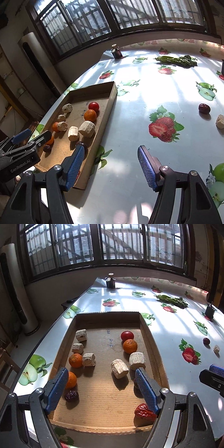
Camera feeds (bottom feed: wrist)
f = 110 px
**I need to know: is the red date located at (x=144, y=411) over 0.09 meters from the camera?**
yes

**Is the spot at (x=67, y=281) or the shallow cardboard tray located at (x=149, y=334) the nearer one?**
the shallow cardboard tray located at (x=149, y=334)

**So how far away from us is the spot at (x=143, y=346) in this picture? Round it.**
0.26 meters

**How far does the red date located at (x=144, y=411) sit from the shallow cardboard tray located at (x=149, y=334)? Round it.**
0.17 meters

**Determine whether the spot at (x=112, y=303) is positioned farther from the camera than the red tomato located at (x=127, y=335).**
yes

